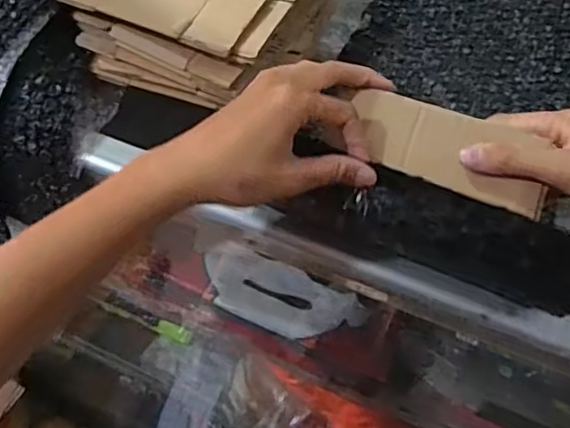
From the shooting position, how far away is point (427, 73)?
0.571m

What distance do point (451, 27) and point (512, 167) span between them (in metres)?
0.310

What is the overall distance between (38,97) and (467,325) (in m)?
0.353

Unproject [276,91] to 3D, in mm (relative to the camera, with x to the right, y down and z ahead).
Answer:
(-6, -73, 349)

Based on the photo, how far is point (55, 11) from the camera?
1.558ft

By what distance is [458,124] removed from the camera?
0.381m

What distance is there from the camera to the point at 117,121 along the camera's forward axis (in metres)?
0.490

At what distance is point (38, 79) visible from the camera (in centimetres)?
45.9

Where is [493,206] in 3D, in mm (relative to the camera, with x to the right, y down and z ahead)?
(115, -8, 356)

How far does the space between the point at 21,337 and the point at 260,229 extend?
18.7 cm

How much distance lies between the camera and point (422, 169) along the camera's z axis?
0.380 metres

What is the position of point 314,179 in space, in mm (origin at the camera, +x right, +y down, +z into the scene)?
(16, -22, 360)

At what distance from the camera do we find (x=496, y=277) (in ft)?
1.227

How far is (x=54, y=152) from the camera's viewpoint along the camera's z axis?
465mm

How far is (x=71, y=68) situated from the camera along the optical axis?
1.560ft
